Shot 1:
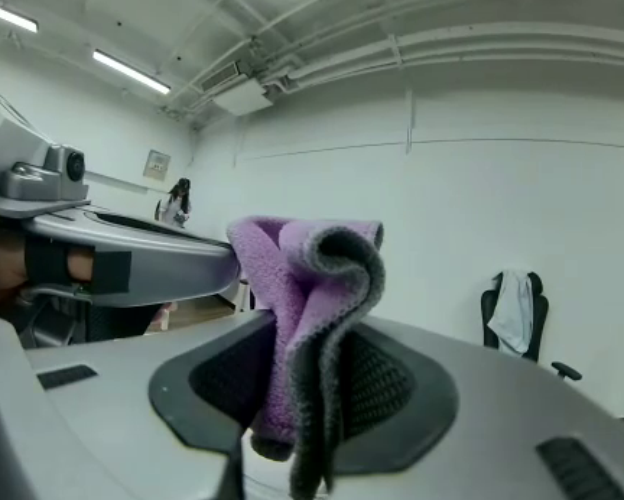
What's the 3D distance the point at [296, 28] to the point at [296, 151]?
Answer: 148 centimetres
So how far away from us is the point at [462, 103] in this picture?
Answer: 140 centimetres
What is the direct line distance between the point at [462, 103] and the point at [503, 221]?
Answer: 108 centimetres
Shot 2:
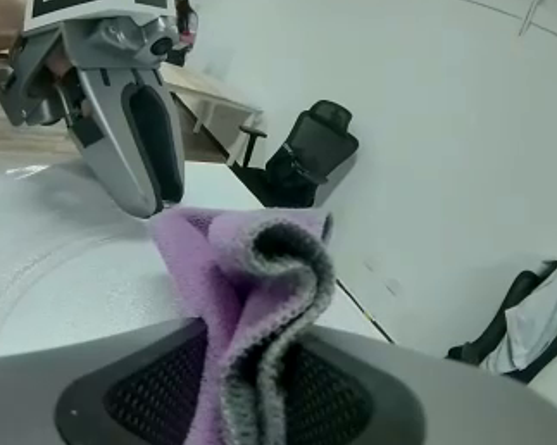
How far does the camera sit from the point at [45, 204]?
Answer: 14 centimetres
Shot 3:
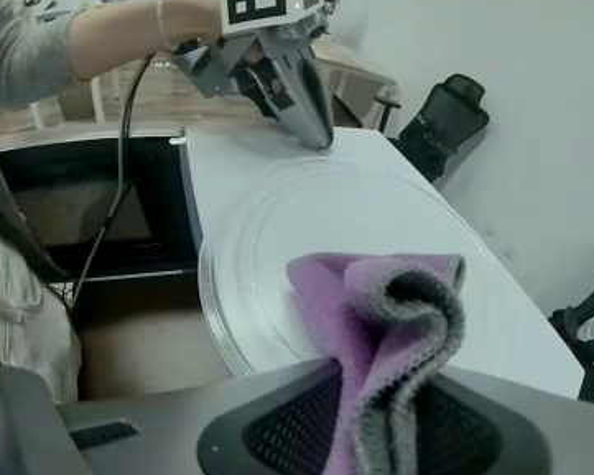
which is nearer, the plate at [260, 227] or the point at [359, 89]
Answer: the plate at [260, 227]
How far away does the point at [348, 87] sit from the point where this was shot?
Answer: 290 centimetres
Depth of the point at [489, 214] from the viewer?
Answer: 143 centimetres
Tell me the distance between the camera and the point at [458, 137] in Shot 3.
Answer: 142 centimetres
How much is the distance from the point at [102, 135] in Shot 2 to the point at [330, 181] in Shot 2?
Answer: 194 centimetres
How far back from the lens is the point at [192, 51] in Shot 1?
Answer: 204 centimetres
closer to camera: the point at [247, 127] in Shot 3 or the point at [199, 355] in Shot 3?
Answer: the point at [247, 127] in Shot 3
